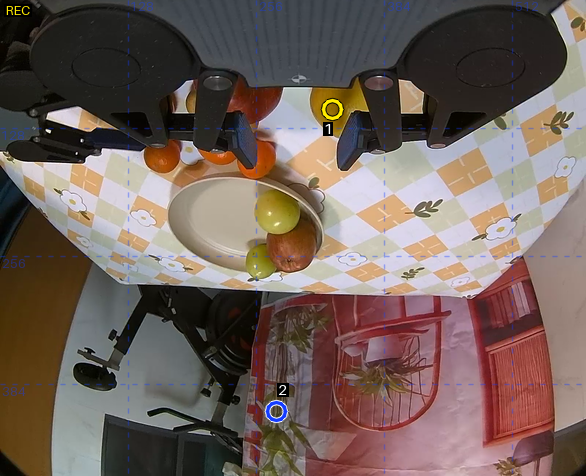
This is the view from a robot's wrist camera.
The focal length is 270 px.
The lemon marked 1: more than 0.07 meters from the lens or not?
yes
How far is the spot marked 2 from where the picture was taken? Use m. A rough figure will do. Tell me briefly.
Maybe 0.99 meters.
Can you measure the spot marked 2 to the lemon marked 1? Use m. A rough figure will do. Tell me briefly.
About 1.20 meters.
